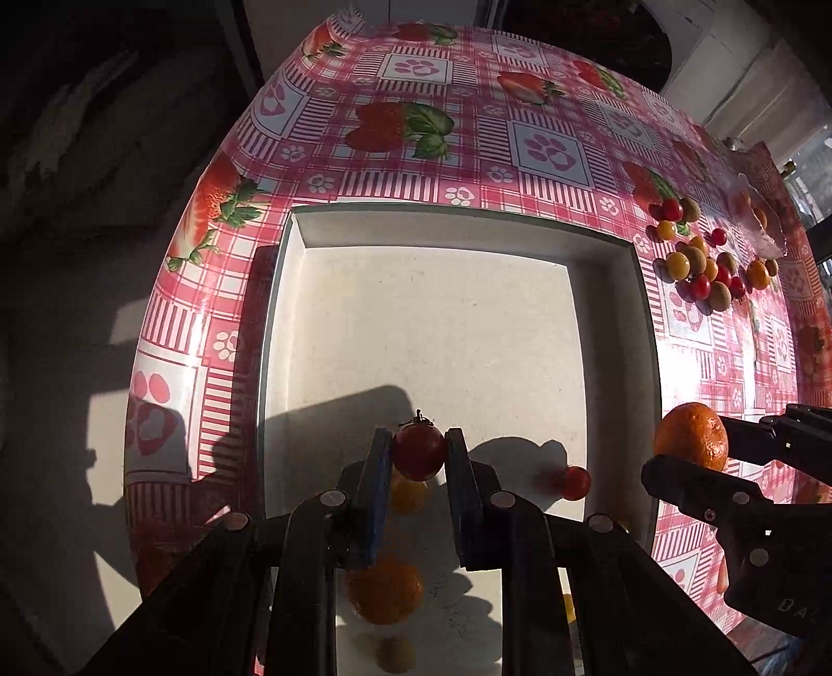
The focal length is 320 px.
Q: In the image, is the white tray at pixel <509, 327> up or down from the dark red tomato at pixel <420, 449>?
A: Up
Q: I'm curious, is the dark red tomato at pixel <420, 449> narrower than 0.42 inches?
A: No
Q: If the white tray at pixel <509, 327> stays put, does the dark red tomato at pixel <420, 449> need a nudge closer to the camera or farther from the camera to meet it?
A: Farther
